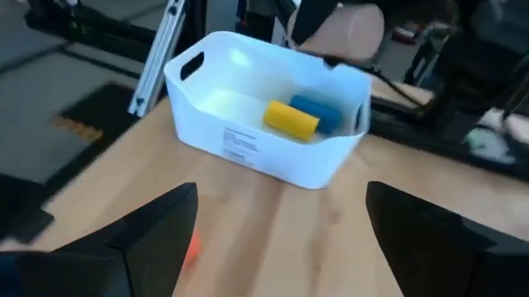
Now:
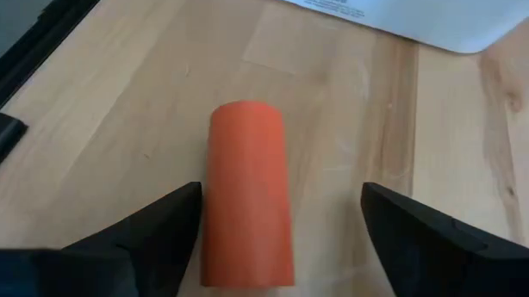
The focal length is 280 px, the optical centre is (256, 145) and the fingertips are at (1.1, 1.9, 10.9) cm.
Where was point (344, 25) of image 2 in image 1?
[244, 169]
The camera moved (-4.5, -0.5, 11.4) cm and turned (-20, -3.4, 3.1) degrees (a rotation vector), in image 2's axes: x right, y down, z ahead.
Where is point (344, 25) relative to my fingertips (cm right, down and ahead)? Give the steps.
In image 1: (244, 169)
Lens distortion: small
Without the rotation = (244, 169) rotated by (20, 3.4, -3.1) degrees = (259, 70)
Shift in x = 259 - 344 = -85 px
Pixels from centre = 259 - 256 = 3 px
Depth = (focal length × move right - pixels from centre × move ahead) / shift = (280 × (-4.5) - 3 × 11.4) / (-85) = (-1260 - 34.2) / (-85) = -1294.2 / (-85) = 15.2 cm
Right of the camera = (x - centre x) × depth / focal length = (344 - 256) × 15.2 / 280 = 4.8 cm
Down from the camera = (y - centre y) × depth / focal length = (25 - 145) × 15.2 / 280 = -6.5 cm
From the fingertips = (right, down, depth) - fingertips = (4.8, -6.5, 15.2) - (1.1, 1.9, 10.9) = (3.7, -8.4, 4.3) cm
Would closing now pinch that exact spot? no
